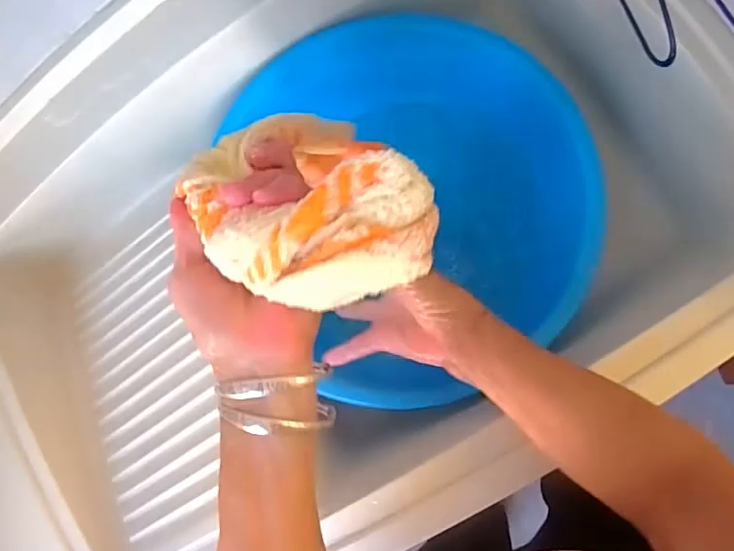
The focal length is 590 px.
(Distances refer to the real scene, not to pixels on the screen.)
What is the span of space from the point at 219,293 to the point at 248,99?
0.36 meters

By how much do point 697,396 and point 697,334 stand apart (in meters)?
0.78

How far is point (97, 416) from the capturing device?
54.9 centimetres

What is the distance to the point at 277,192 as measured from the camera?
0.27 metres

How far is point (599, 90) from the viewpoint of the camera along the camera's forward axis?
1.907ft

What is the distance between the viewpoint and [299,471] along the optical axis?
297mm

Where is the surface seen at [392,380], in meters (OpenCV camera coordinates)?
(0.021, 0.087, 0.487)

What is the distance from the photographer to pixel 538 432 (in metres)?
0.37

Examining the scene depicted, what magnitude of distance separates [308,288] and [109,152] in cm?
39.8

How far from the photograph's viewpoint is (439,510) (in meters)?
0.39

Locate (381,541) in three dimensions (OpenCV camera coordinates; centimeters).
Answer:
(1.1, 19.1, 39.6)

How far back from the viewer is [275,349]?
285 millimetres

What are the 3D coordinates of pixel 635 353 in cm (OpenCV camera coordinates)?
(19.6, 5.1, 39.8)

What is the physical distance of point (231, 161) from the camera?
30.8 cm

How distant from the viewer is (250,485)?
0.948 feet
